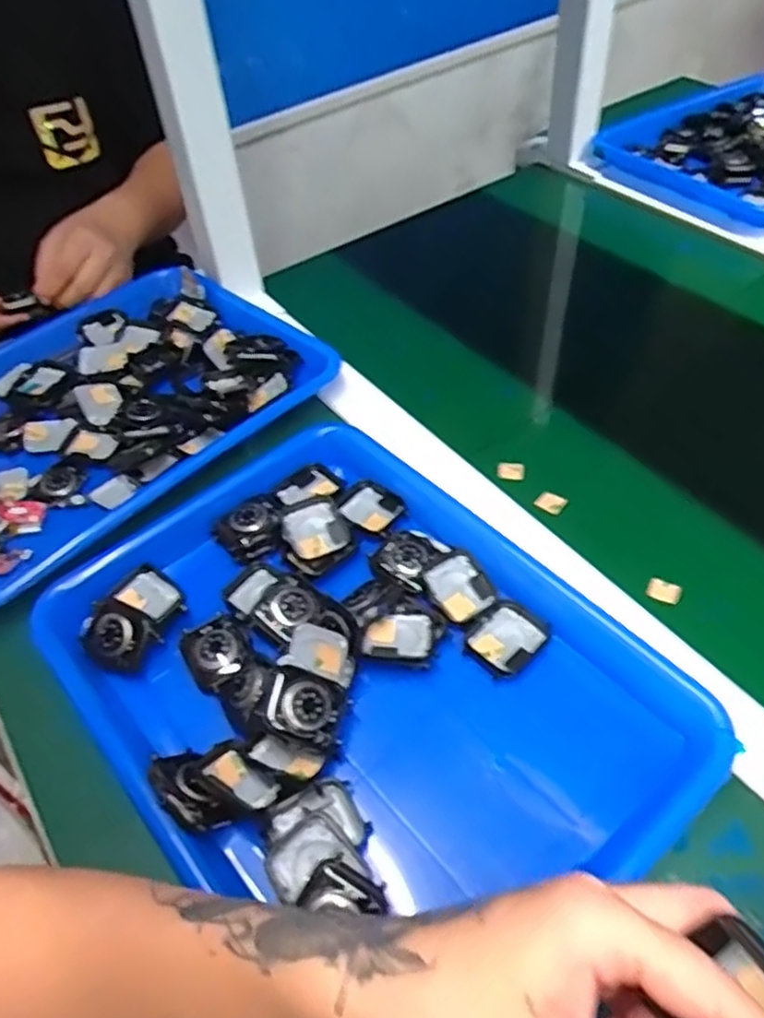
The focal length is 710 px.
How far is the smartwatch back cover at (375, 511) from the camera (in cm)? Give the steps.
Endpoints: (350, 489), (391, 525)
Actual size ≈ 3.8 cm
Size in the image = √((391 - 350)² + (525 - 489)²) = 55 px
Depth = focal length × actual size / size in the image = 710 × 3.8 / 55 = 49.1 cm
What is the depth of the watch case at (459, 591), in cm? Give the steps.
Endpoints: (437, 560), (479, 615)
Actual size ≈ 4.2 cm
Size in the image = √((479 - 437)² + (615 - 560)²) = 69 px
Depth = focal length × actual size / size in the image = 710 × 4.2 / 69 = 43.2 cm
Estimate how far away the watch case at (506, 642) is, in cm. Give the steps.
Endpoints: (529, 611), (483, 664)
Actual size ≈ 4.1 cm
Size in the image = √((529 - 483)² + (664 - 611)²) = 70 px
Depth = focal length × actual size / size in the image = 710 × 4.1 / 70 = 41.6 cm
